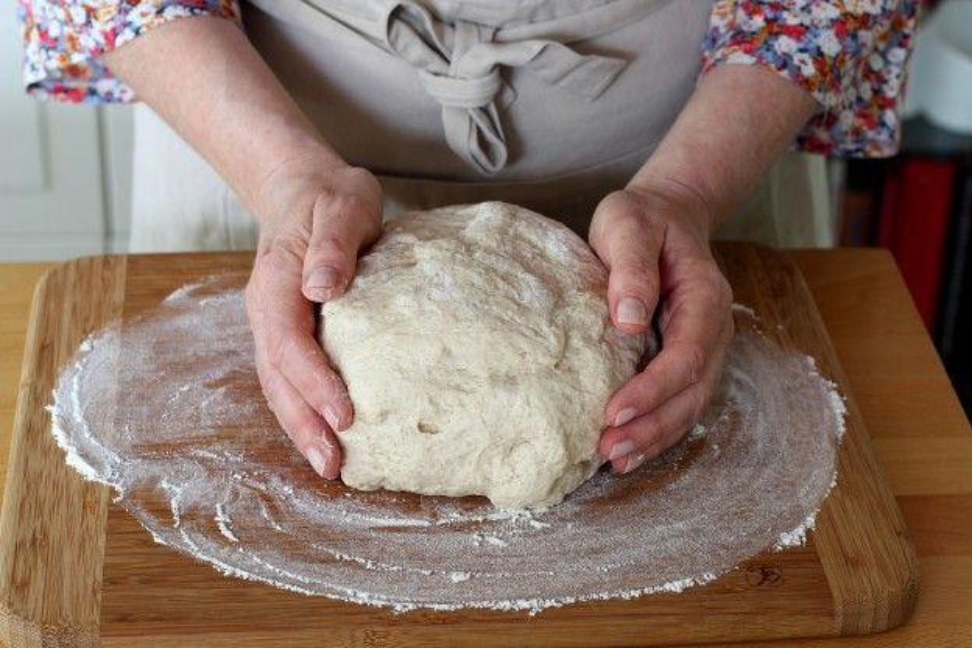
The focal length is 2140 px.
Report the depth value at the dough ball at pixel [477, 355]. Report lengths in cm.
113.3 cm
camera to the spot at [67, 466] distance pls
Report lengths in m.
1.162 m
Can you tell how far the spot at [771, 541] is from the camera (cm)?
112.2 cm
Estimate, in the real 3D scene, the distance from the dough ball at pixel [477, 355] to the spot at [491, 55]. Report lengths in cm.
22.4 cm
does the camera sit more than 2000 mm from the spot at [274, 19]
nope
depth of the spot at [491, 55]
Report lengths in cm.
127.1 cm
